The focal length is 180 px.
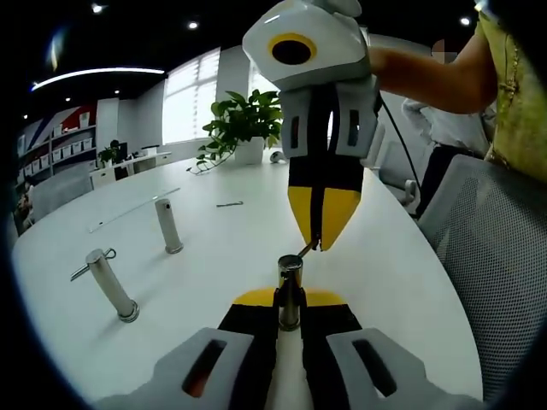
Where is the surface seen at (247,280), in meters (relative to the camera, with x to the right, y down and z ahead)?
(-0.038, 0.069, 0.159)

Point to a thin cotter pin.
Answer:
(305, 249)

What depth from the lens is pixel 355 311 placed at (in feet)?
0.407

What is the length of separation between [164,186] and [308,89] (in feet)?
1.726

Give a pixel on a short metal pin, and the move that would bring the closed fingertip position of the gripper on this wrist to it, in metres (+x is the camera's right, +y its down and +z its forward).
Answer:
(288, 289), offset (-0.003, -0.010, -0.016)

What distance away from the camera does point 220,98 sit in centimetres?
237.0

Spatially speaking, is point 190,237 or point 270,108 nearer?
point 190,237

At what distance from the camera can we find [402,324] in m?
0.102

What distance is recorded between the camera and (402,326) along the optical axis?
0.100 meters

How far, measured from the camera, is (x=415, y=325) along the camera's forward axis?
9.7cm

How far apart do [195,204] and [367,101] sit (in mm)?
346

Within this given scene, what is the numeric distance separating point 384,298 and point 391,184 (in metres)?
1.818

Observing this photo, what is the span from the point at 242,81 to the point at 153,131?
8.739 feet

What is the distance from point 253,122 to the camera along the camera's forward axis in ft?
2.204

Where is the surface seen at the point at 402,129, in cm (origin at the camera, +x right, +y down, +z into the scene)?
(145.4, -98.8, 176.9)

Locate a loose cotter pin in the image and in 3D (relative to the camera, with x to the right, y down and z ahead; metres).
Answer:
[228, 204], at (-0.112, -0.007, 0.333)

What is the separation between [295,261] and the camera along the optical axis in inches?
3.95

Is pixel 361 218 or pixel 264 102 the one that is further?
pixel 264 102

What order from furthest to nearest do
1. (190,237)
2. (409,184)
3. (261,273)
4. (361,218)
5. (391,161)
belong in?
(391,161) → (409,184) → (361,218) → (190,237) → (261,273)

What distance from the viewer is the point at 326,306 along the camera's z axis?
0.078 meters
